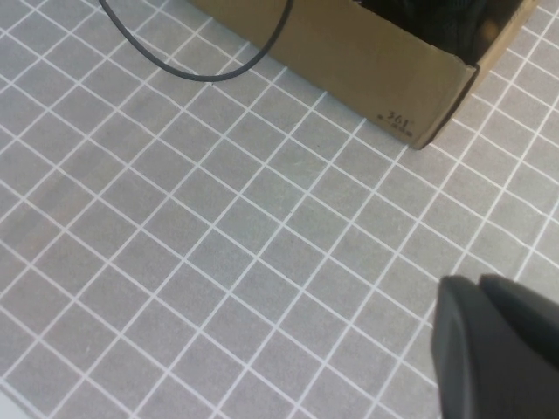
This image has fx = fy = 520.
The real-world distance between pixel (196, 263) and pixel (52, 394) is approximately 15 cm.
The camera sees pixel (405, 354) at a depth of 43 cm.
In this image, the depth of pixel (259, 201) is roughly 47 cm.
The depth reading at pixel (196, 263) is 44 cm.
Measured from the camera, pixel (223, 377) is 41 cm away.
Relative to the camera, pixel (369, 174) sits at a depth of 49 cm.
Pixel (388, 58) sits 43 cm from the camera.
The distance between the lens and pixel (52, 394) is 40 cm.
